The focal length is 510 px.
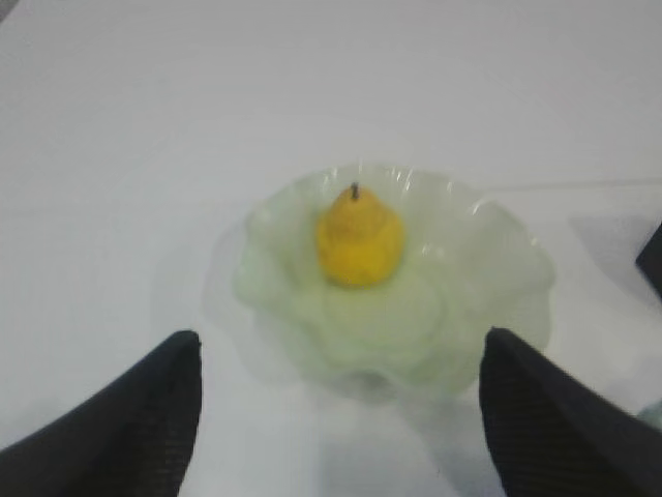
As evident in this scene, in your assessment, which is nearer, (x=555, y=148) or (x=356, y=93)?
(x=555, y=148)

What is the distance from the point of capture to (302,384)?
0.35 metres

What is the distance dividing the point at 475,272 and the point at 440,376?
10.0 centimetres

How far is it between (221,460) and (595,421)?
0.28 m

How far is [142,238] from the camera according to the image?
17.47 inches

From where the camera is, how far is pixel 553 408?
85 millimetres

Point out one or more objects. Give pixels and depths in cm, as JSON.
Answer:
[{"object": "green ruffled plate", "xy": [454, 281], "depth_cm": 41.8}, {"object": "yellow pear", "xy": [357, 238], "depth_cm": 35.9}]

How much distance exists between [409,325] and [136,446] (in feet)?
1.03

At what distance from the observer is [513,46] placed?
78.9 centimetres

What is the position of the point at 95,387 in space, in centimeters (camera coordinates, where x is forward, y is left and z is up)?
(34.1, 15.6, -10.4)

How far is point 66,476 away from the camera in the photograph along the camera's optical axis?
0.07 metres

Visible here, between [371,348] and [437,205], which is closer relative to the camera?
[371,348]

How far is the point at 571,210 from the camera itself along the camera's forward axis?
503mm

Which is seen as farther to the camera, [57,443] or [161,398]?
[161,398]

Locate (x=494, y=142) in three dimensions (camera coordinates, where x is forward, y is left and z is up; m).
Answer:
(0.590, -0.189, 0.103)

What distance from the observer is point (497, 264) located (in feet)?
1.31

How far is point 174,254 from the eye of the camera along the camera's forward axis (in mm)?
431
